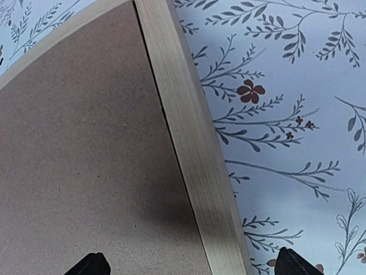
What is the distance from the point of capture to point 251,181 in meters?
0.125

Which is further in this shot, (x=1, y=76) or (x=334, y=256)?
(x=1, y=76)

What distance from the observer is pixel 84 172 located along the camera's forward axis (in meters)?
0.140

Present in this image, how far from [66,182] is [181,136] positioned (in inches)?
3.51

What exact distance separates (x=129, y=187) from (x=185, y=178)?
3.5 cm

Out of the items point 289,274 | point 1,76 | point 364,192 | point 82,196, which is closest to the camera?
point 289,274

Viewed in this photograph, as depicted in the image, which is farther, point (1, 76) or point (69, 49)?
point (1, 76)

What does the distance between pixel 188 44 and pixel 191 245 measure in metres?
0.118

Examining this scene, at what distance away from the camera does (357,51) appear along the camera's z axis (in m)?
0.107

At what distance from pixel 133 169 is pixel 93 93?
0.177 ft

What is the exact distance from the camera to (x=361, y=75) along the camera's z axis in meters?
0.106

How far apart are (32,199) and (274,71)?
0.658 feet

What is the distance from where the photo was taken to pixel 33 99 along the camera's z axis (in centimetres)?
15.6

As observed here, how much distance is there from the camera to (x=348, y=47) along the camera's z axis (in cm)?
10.8

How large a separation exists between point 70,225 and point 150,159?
0.270 feet

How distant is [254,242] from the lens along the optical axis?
12.4 centimetres

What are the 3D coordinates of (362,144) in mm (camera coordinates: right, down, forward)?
(103, 3, 106)

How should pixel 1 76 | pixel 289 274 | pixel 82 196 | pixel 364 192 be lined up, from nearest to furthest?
pixel 289 274 → pixel 364 192 → pixel 82 196 → pixel 1 76

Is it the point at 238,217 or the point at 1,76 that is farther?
the point at 1,76

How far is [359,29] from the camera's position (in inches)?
4.16

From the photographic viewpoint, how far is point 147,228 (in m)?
0.126

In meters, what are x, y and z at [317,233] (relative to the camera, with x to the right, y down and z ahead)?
(0.079, 0.056, 0.113)

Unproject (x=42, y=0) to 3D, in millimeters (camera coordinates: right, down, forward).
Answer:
(-146, -144, 184)
